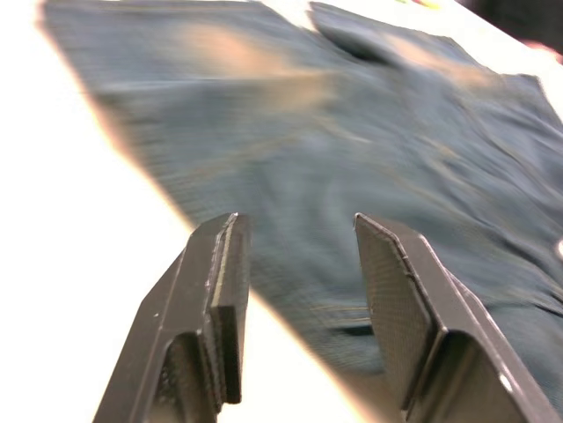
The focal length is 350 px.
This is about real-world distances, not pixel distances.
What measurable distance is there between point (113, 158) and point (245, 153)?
0.08 meters

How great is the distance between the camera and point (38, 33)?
0.27 meters

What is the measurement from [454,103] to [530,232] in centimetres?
20.1

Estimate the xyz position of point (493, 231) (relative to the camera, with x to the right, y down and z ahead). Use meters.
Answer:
(0.160, 0.014, 0.257)

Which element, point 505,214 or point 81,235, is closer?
point 81,235

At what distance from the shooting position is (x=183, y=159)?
0.21m

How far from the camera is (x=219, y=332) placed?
2.41 inches

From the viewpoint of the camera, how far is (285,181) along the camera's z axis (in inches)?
8.90

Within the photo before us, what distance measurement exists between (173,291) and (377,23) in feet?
1.97

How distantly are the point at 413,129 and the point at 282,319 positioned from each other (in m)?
0.25

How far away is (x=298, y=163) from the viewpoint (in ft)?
0.80

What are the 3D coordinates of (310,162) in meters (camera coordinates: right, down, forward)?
(0.022, -0.035, 0.248)

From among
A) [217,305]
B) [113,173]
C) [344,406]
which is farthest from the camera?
[113,173]

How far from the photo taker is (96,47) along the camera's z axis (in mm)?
272

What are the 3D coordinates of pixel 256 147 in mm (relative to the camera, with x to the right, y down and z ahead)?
(-16, -44, 240)

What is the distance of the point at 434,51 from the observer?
20.81 inches

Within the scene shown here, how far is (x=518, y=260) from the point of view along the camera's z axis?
0.24 meters

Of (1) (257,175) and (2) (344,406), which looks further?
(1) (257,175)

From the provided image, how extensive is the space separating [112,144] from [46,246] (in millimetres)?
78

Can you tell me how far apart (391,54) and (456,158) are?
8.02 inches

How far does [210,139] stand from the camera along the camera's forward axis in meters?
0.23

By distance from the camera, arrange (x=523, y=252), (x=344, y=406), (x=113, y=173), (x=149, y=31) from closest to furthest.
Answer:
(x=344, y=406), (x=113, y=173), (x=523, y=252), (x=149, y=31)

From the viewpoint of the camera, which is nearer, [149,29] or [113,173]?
[113,173]
